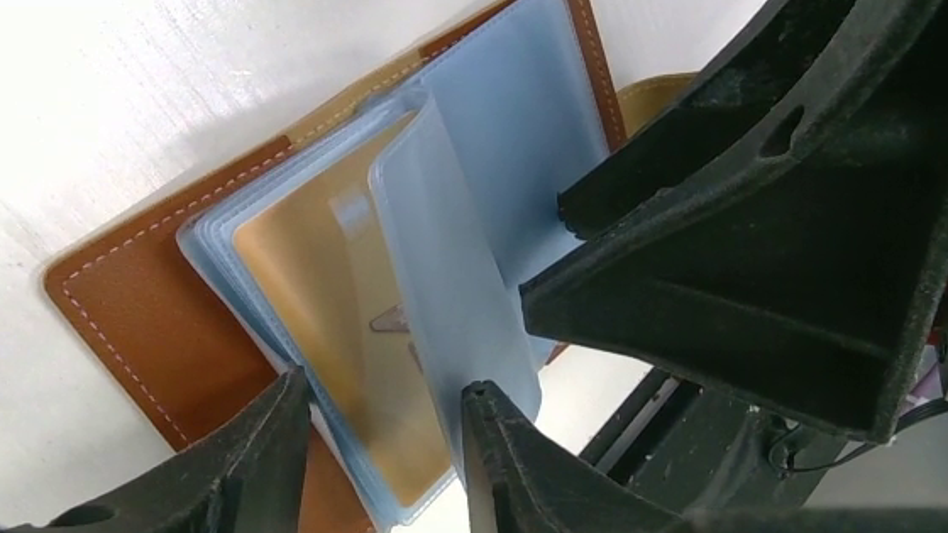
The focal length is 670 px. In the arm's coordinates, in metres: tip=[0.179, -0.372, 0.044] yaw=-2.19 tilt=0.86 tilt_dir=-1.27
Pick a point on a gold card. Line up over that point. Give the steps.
Gold card: pixel (315, 252)
Spot straight below the gripper: (377, 384)
Gap right in the picture ≈ -0.015 m
Gap up in the picture ≈ 0.033 m
Picture right, in the arm's axes = (cos(yaw), sin(yaw)) = (cos(-2.19), sin(-2.19)) = (-0.580, -0.814)
Picture up, in the arm's axes = (-sin(yaw), cos(yaw)) = (0.814, -0.580)
Move = gap right · picture right + gap up · picture up = -0.015 · (-0.580, -0.814) + 0.033 · (0.814, -0.580) = (0.036, -0.007) m
New position = tip + move = (0.179, -0.372) + (0.036, -0.007) = (0.215, -0.379) m
Distance to move = √(0.036² + (-0.007)²) = 0.037 m
Lined up to begin with (within 0.02 m)? 0.037 ≥ 0.02, so no
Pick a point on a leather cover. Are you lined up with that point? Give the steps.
Leather cover: pixel (127, 291)
Spot straight below the gripper: (377, 384)
Gap right in the picture ≈ -0.049 m
Gap up in the picture ≈ 0.026 m
Picture right, in the arm's axes = (cos(yaw), sin(yaw)) = (cos(-2.19), sin(-2.19)) = (-0.580, -0.814)
Picture up, in the arm's axes = (-sin(yaw), cos(yaw)) = (0.814, -0.580)
Move = gap right · picture right + gap up · picture up = -0.049 · (-0.580, -0.814) + 0.026 · (0.814, -0.580) = (0.050, 0.025) m
New position = tip + move = (0.179, -0.372) + (0.050, 0.025) = (0.229, -0.347) m
Distance to move = √(0.050² + 0.025²) = 0.056 m
Lined up (within 0.02 m)? 0.056 ≥ 0.02, so no
